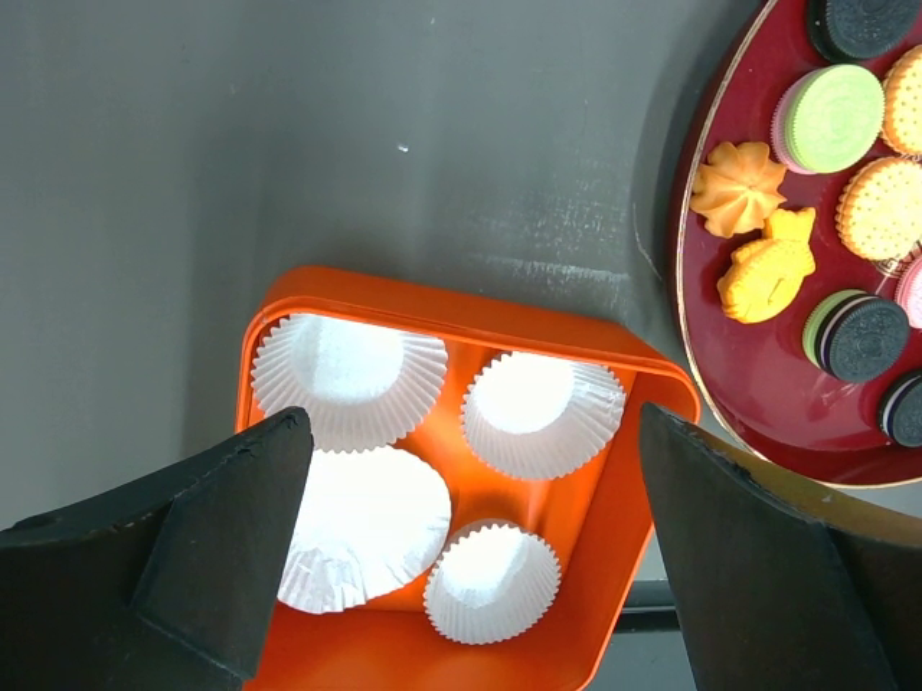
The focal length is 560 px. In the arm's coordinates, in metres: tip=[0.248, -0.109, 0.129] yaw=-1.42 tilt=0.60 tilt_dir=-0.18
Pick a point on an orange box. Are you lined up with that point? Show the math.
Orange box: at (382, 644)
Where the gripper would land if it went straight down: (419, 313)
Gap right in the picture ≈ -0.028 m
Gap up in the picture ≈ -0.170 m
Picture right, in the arm's axes = (cos(yaw), sin(yaw)) = (cos(-1.42), sin(-1.42)) = (0.150, -0.989)
Picture up, in the arm's axes = (-sin(yaw), cos(yaw)) = (0.989, 0.150)
Move = gap right × picture right + gap up × picture up = -0.028 × (0.150, -0.989) + (-0.170) × (0.989, 0.150) = (-0.172, 0.002) m
Goal = tip + move = (0.248, -0.109) + (-0.172, 0.002) = (0.076, -0.107) m
Length of the move = √((-0.172)² + 0.002²) = 0.172 m
Lined up (within 0.02 m)? 0.172 ≥ 0.02, so no
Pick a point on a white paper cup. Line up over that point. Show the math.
White paper cup: at (539, 416)
Where the gripper would land if it went straight down: (419, 313)
Gap right in the picture ≈ 0.057 m
Gap up in the picture ≈ -0.055 m
Picture right, in the arm's axes = (cos(yaw), sin(yaw)) = (cos(-1.42), sin(-1.42)) = (0.150, -0.989)
Picture up, in the arm's axes = (-sin(yaw), cos(yaw)) = (0.989, 0.150)
Move = gap right × picture right + gap up × picture up = 0.057 × (0.150, -0.989) + (-0.055) × (0.989, 0.150) = (-0.046, -0.065) m
Goal = tip + move = (0.248, -0.109) + (-0.046, -0.065) = (0.202, -0.174) m
Length of the move = √((-0.046)² + (-0.065)²) = 0.080 m
Lined up to begin with (within 0.02 m)? 0.080 ≥ 0.02, so no
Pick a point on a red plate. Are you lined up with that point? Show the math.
Red plate: at (811, 423)
Where the gripper would land if it went straight down: (419, 313)
Gap right in the picture ≈ 0.223 m
Gap up in the picture ≈ -0.077 m
Picture right, in the arm's axes = (cos(yaw), sin(yaw)) = (cos(-1.42), sin(-1.42)) = (0.150, -0.989)
Picture up, in the arm's axes = (-sin(yaw), cos(yaw)) = (0.989, 0.150)
Move = gap right × picture right + gap up × picture up = 0.223 × (0.150, -0.989) + (-0.077) × (0.989, 0.150) = (-0.043, -0.232) m
Goal = tip + move = (0.248, -0.109) + (-0.043, -0.232) = (0.205, -0.341) m
Length of the move = √((-0.043)² + (-0.232)²) = 0.236 m
Lined up (within 0.02 m)? 0.236 ≥ 0.02, so no
